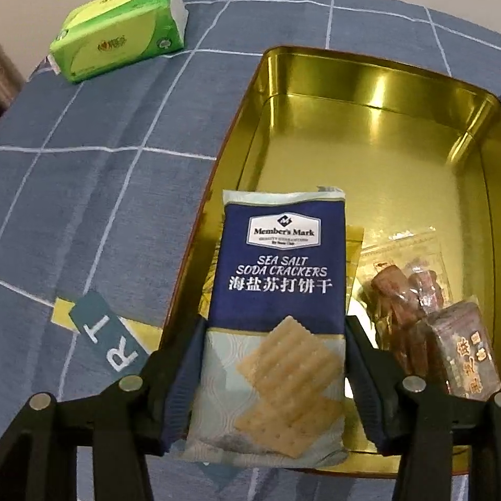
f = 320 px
Width of the navy soda cracker packet at (270, 396) greater than 10 centimeters? Answer yes or no.
=> No.
Estimate the camera's range to the green tissue pack at (130, 24). (Unit: centimeters) Digits only.
=> 22.9
Checking: how far is the gold tin at (420, 149) from my camera right now, in centimeters? Digits only.
=> 21.0
